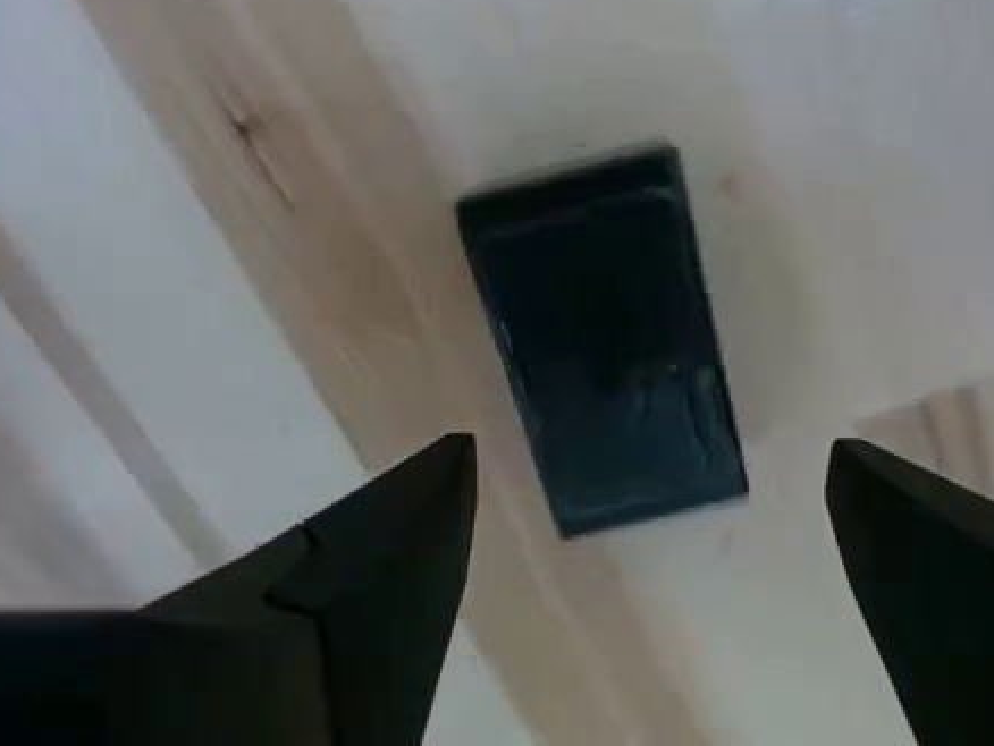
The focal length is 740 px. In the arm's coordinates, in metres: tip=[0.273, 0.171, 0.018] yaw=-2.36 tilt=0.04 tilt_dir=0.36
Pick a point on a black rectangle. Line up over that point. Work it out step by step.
Black rectangle: pixel (607, 338)
Where the gripper would land: (653, 430)
Gap right in the image ≈ -0.007 m
Gap up in the image ≈ 0.016 m
Image right, in the arm's axes = (cos(yaw), sin(yaw)) = (cos(-2.36), sin(-2.36)) = (-0.710, -0.704)
Image up, in the arm's axes = (-sin(yaw), cos(yaw)) = (0.704, -0.710)
Move = gap right · image right + gap up · image up = -0.007 · (-0.710, -0.704) + 0.016 · (0.704, -0.710) = (0.016, -0.006) m
Goal = tip + move = (0.273, 0.171) + (0.016, -0.006) = (0.289, 0.165) m
Length of the move = √(0.016² + (-0.006)²) = 0.017 m
Lined up to begin with (within 0.02 m)? 0.017 < 0.02, so yes
